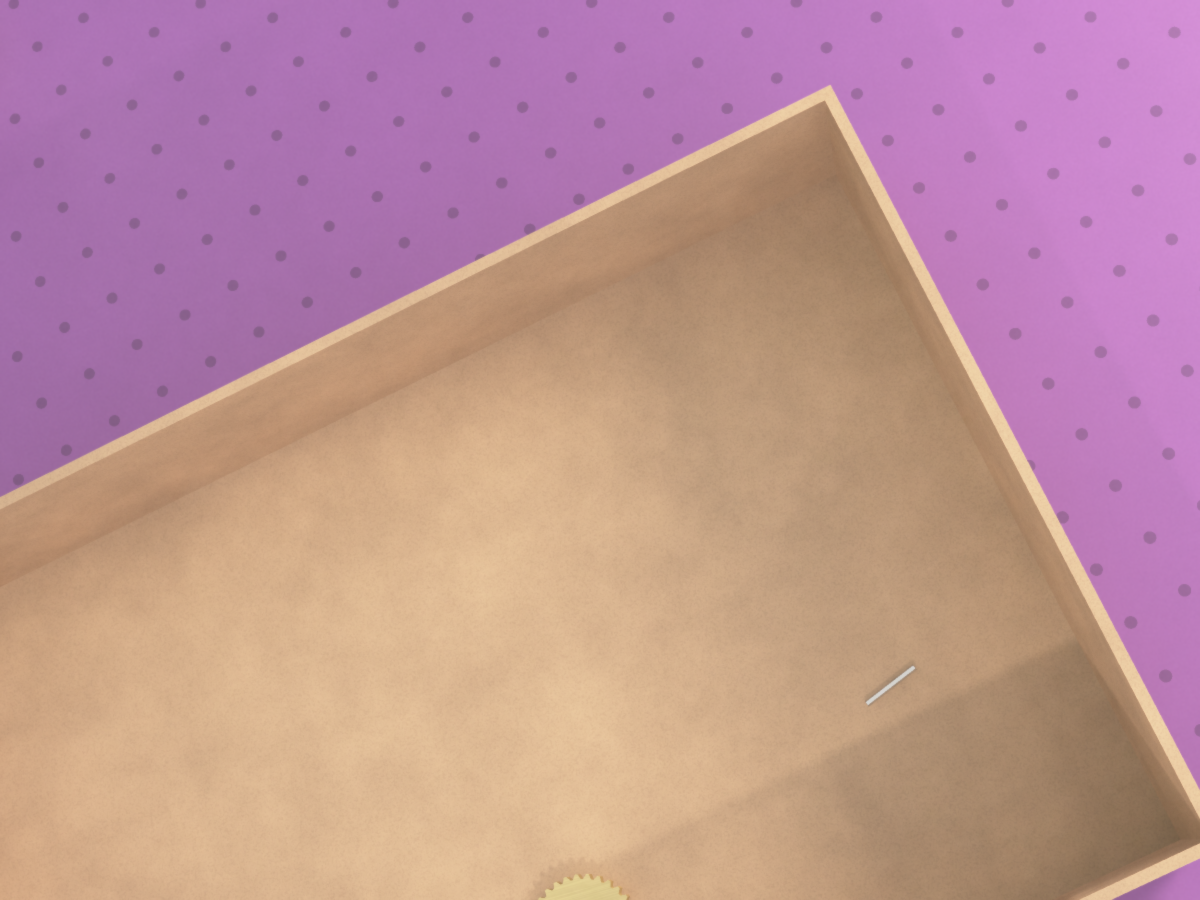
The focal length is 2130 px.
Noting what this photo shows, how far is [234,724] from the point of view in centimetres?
114.0

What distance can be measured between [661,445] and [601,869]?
22.4 centimetres

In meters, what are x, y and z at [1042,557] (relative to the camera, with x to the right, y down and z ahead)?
(0.220, 0.053, 1.055)

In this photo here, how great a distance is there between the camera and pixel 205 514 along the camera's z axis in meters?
1.16

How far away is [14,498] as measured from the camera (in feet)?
3.47

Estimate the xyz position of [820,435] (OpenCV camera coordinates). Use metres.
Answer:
(0.116, -0.008, 1.120)

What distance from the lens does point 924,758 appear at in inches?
42.58

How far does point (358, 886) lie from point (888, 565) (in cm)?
32.4

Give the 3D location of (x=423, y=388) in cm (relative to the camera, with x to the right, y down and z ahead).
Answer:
(-9.6, -3.4, 115.8)

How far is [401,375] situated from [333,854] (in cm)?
25.6

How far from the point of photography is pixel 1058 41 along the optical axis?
1.14m

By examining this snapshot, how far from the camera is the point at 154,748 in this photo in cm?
114.4

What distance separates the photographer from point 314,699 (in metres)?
1.14

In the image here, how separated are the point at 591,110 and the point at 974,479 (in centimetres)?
29.4

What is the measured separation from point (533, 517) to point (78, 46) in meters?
0.39

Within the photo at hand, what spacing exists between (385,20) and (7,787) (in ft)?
1.55

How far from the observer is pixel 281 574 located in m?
1.15

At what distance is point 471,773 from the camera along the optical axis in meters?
1.12
